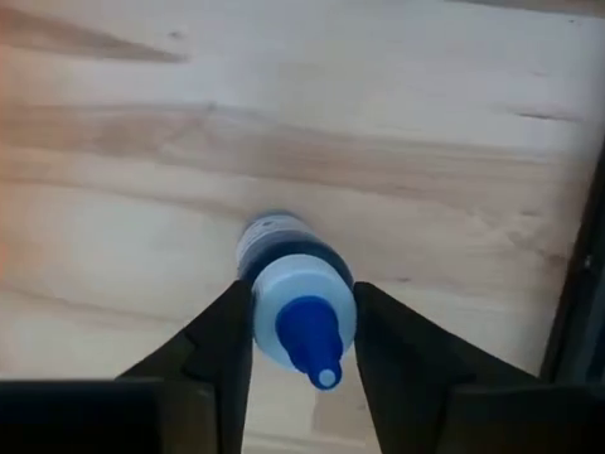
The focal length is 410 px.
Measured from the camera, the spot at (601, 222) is 0.193 metres away.
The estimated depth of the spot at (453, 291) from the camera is 0.208 metres.
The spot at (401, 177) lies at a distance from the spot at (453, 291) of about 0.062 metres.
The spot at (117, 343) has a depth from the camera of 0.211 metres.
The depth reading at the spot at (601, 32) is 0.190 metres.
